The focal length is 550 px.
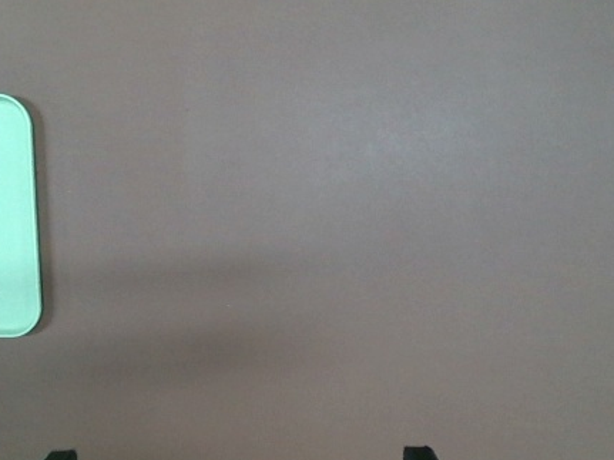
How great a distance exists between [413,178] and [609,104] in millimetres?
216

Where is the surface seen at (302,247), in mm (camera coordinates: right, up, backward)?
(-5, -19, -602)

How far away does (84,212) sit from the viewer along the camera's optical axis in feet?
1.952

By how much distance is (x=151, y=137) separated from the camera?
0.590 meters

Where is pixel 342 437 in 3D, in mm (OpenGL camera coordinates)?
(40, -237, -619)

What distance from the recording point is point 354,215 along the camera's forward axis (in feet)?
1.970

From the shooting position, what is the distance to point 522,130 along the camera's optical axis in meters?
0.597

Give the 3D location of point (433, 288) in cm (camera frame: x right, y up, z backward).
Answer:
(13.8, -6.4, -60.8)

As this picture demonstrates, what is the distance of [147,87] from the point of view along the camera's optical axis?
0.586 m

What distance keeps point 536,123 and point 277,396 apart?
407mm

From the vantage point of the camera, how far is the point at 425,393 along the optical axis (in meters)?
0.616

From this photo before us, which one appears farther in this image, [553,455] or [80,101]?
[553,455]

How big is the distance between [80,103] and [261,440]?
0.425 m

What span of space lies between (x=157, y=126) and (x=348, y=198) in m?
0.219

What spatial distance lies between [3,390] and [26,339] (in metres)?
0.069

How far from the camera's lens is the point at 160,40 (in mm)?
583

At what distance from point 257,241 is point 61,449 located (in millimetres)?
335

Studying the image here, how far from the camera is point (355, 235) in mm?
602

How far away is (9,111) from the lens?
0.582 metres
